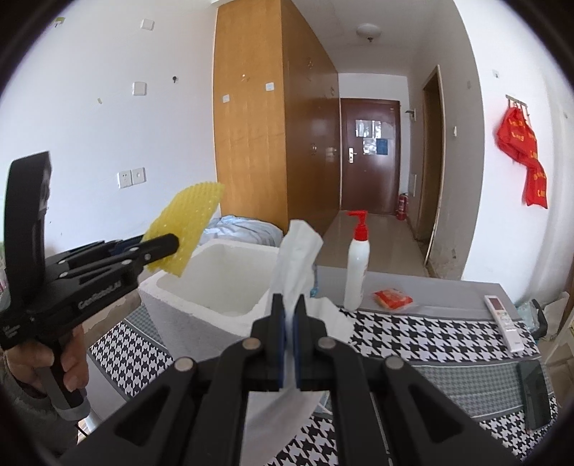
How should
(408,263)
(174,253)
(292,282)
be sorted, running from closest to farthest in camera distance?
(292,282)
(174,253)
(408,263)

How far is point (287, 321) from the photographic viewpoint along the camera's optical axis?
0.101 metres

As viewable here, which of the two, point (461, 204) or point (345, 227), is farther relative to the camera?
point (345, 227)

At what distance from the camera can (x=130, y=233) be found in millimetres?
989

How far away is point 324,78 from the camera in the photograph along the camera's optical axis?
2097 millimetres

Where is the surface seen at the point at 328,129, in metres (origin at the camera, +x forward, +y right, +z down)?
(2.470, 0.512, -1.434)

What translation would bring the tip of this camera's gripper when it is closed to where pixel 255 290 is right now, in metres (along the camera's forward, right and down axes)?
(0.224, -0.053, 0.040)

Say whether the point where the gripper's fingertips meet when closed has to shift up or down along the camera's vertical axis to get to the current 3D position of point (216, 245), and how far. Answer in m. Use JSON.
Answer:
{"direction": "up", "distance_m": 0.034}

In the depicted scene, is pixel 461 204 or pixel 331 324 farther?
pixel 461 204

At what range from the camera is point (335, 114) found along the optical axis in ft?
9.399

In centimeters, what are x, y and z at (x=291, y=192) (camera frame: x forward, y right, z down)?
(155.7, 2.8, -36.9)

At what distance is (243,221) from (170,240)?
57.97 inches

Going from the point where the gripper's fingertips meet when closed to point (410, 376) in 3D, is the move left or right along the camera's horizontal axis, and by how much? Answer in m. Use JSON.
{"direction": "right", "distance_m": 0.041}

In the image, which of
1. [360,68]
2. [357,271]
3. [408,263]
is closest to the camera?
[357,271]

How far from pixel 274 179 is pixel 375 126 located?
271.1 centimetres

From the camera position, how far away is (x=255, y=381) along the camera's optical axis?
0.064 meters

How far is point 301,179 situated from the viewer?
1.726m

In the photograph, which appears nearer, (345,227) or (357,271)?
(357,271)

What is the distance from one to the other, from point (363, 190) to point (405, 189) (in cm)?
76.6

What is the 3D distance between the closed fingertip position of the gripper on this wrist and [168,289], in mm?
214

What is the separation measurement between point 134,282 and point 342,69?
3.996 meters

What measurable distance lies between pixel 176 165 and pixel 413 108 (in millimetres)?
3228

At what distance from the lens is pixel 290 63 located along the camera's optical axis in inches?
46.98

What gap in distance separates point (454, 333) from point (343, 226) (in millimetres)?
2867

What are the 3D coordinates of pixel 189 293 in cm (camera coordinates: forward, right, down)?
(30.5, -14.8, 7.6)

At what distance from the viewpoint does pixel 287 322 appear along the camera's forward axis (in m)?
0.101

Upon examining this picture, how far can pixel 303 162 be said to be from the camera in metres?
1.713
